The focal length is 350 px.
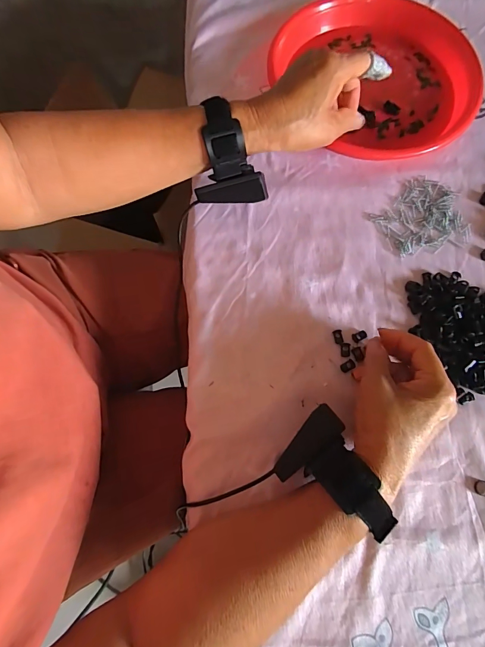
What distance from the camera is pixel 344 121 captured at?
33.2 cm

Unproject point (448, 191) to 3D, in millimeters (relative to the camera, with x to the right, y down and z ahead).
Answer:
(244, -154, 386)

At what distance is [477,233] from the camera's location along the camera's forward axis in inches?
14.59

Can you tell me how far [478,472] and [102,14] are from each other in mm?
1046

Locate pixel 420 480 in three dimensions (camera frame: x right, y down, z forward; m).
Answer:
(0.167, 0.145, 0.308)

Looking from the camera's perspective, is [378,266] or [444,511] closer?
[444,511]

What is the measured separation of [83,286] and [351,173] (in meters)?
0.341

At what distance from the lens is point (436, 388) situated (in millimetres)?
259

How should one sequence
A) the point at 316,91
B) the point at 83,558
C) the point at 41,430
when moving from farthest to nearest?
the point at 83,558
the point at 316,91
the point at 41,430

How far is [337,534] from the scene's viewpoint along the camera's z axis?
24.6 cm

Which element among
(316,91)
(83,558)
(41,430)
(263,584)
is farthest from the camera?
(83,558)

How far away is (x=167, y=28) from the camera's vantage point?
2.581 feet

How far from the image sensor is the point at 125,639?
0.782 ft

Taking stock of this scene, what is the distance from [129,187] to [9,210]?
0.098 meters

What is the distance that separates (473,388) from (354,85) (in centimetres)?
32.9

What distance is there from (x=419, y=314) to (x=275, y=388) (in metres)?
0.168

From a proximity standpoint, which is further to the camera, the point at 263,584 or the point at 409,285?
the point at 409,285

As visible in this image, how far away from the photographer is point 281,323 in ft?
1.164

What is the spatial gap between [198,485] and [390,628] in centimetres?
19.8

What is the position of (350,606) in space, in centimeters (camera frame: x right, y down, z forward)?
(9.3, 23.8, 28.5)

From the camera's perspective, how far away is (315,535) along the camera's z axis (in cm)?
24.6

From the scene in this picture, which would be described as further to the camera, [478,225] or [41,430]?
[478,225]

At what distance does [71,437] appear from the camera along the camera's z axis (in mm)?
288
